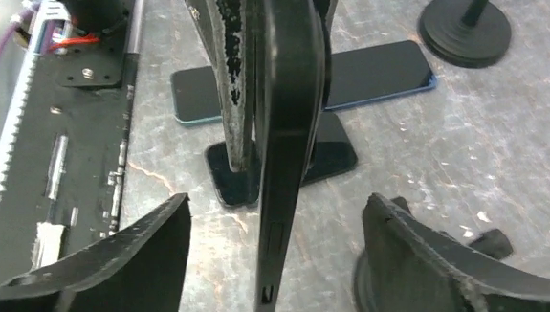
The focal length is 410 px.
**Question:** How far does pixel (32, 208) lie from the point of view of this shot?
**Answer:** 39.8 cm.

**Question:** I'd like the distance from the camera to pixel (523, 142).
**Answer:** 43.9 cm.

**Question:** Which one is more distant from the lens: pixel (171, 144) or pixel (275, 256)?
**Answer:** Pixel (171, 144).

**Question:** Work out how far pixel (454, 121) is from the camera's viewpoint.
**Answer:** 45.0 cm.

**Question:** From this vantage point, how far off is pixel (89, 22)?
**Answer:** 46.8 cm.

